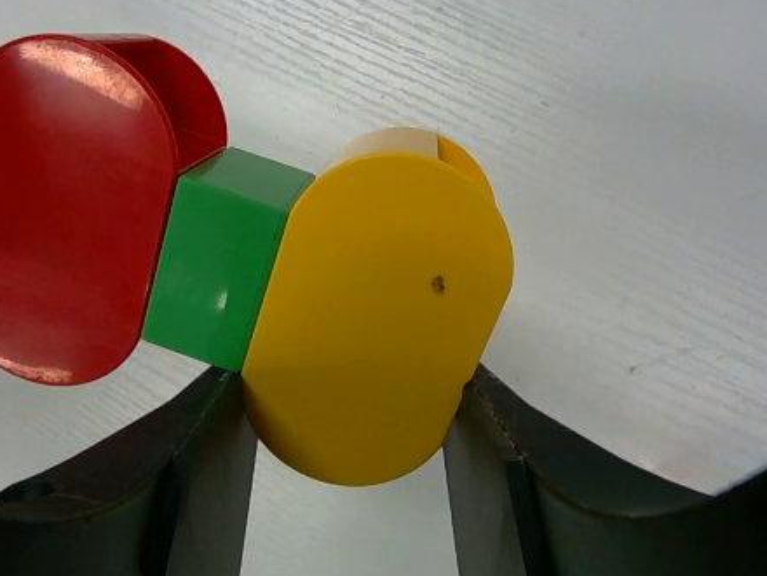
In the camera image, which way does the gripper travel when it goes straight from the red round lego at (68,138) over to the green brick at (232,205): left or right? Right.
From the camera's view, a person staring at the red round lego at (68,138) hears 'look at the green brick at (232,205)'. Which way do they turn, right or left? Right.
